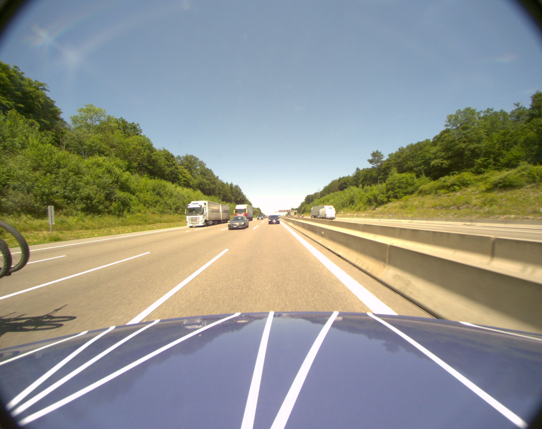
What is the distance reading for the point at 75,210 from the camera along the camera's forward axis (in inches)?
829

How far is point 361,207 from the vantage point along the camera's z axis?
68202 mm

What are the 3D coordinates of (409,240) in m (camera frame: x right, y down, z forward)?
(4.84, 0.84, 6.72)

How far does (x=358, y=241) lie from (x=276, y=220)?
22562 millimetres

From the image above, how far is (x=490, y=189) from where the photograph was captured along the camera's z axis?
31359 mm

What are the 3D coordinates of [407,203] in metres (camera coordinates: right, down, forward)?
(33.40, -3.21, 46.97)

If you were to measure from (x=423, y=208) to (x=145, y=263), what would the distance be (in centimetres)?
5067

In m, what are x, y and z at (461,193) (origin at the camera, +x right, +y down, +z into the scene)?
(36.16, -4.42, 36.29)

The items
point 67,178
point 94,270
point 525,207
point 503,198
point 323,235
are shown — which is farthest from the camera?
point 503,198

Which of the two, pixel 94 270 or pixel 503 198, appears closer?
pixel 94 270

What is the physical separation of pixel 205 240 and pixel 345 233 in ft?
30.7

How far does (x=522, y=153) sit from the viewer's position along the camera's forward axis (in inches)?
1470

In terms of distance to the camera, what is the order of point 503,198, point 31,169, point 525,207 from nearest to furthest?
point 31,169 < point 525,207 < point 503,198

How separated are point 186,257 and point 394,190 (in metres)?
65.4

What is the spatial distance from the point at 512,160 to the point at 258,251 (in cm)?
5767

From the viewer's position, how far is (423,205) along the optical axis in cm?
4219

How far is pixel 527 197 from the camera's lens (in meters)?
25.1

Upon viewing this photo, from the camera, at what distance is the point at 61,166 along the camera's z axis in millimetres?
22344

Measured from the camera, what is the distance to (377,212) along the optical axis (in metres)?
55.8

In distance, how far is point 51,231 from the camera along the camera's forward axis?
1680 centimetres

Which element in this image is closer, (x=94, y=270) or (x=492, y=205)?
(x=94, y=270)

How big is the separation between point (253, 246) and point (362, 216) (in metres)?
51.6

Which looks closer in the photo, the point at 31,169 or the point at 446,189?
the point at 31,169
